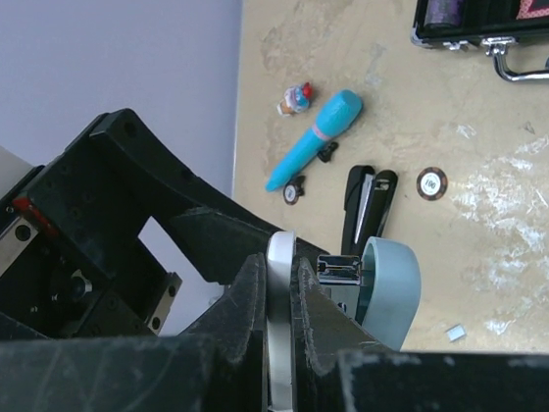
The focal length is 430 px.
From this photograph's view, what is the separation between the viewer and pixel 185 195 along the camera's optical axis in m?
0.190

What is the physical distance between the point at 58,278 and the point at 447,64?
46.3 cm

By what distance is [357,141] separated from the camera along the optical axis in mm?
596

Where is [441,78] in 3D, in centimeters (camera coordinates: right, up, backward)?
(19.4, 14.7, -48.9)

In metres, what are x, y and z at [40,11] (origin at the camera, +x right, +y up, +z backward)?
(-0.376, 0.313, -0.692)

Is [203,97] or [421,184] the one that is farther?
[203,97]

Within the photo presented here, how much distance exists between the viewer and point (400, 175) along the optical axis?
53.7cm

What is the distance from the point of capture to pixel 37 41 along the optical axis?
0.694m

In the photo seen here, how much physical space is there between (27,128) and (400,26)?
592 millimetres

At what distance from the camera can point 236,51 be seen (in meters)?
0.904

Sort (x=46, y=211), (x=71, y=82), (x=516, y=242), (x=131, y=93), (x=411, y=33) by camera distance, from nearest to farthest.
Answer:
(x=46, y=211), (x=516, y=242), (x=411, y=33), (x=71, y=82), (x=131, y=93)

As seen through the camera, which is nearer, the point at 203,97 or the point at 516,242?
the point at 516,242

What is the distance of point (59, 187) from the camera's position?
0.168 meters

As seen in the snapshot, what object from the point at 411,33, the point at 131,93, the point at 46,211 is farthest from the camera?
the point at 131,93

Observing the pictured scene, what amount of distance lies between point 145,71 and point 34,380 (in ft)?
2.758

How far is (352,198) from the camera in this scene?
1.867 feet

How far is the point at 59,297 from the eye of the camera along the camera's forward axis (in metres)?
0.172

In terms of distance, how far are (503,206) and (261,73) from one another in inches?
19.87

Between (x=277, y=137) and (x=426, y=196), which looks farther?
(x=277, y=137)

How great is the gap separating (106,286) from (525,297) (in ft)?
1.313

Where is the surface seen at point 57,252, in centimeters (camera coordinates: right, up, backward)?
(-8.8, -1.9, -17.4)

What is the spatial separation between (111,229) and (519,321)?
40.8 cm

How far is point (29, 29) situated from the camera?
2.250 ft
